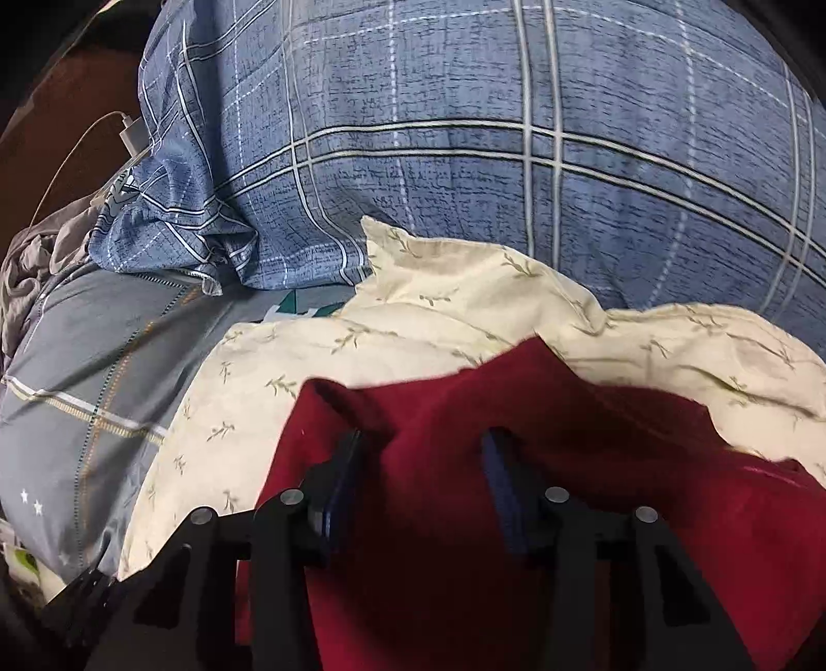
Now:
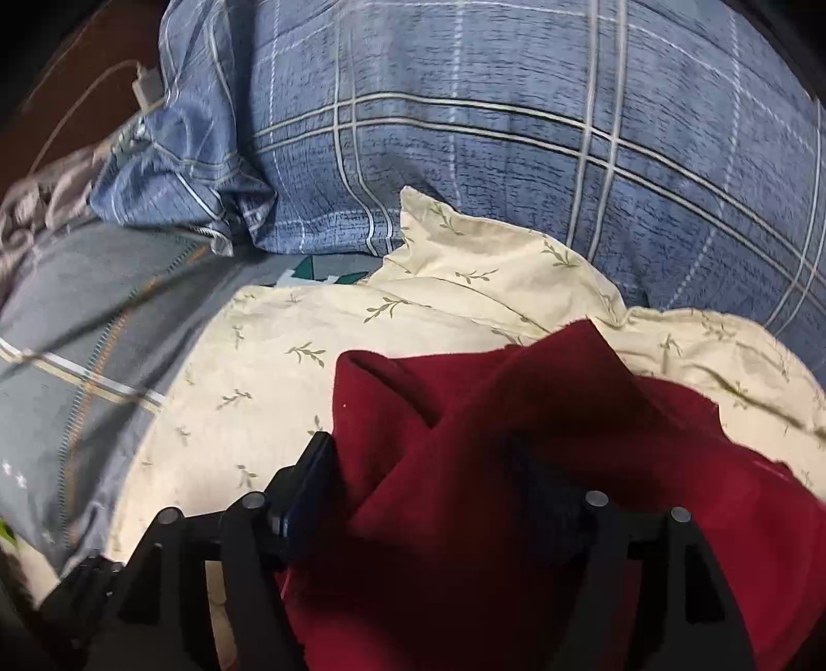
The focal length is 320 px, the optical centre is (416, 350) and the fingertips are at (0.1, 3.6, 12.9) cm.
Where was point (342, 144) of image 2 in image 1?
[302, 182]
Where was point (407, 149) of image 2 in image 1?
[355, 180]
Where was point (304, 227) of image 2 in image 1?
[285, 263]
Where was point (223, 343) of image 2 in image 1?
[213, 379]
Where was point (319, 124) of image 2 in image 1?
[281, 165]
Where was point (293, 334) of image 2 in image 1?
[271, 368]
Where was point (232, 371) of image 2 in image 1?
[220, 405]
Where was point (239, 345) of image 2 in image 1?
[226, 380]
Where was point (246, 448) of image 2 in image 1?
[230, 475]
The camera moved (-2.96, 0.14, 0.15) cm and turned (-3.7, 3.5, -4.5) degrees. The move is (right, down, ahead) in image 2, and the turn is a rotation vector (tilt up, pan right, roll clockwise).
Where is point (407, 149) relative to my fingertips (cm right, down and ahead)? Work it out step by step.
Match in image 1: (355, 180)
Lens distortion: significant, but it mostly cancels in the depth
Corrected for the turn = (355, 180) rotated by (3.7, -3.5, 4.5) degrees = (347, 145)
Parallax in x = 347 - 407 = -60 px
Pixels from centre = 347 - 416 = -69 px
Depth = (focal length × move right - pixels from centre × move ahead) / parallax = (320 × (-2.96) - (-69) × 0.15) / (-60) = (-947.2 - (-10.35)) / (-60) = -936.85 / (-60) = 15.6 cm
Right of the camera ≈ -0.5 cm
Down from the camera ≈ -11.5 cm
From the fingertips = (right, down, depth) - fingertips = (-0.5, -11.5, 15.6) - (0.1, 3.6, 12.9) = (-0.6, -15.1, 2.7) cm
Would closing now pinch that exact spot? no
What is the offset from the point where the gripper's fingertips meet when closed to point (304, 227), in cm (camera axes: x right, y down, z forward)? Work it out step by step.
Match in image 1: (285, 263)
Lens distortion: significant, but it mostly cancels in the depth
Corrected for the turn = (285, 263) rotated by (3.7, -3.5, 4.5) degrees = (267, 226)
Parallax in x = 267 - 304 = -37 px
Pixels from centre = 267 - 416 = -149 px
Depth = (focal length × move right - pixels from centre × move ahead) / parallax = (320 × (-2.96) - (-149) × 0.15) / (-37) = (-947.2 - (-22.35)) / (-37) = -924.85 / (-37) = 25.0 cm
Right of the camera ≈ -9.7 cm
Down from the camera ≈ -10.6 cm
From the fingertips = (right, down, depth) - fingertips = (-9.7, -10.6, 25.0) - (0.1, 3.6, 12.9) = (-9.8, -14.2, 12.1) cm
Would closing now pinch that exact spot? no
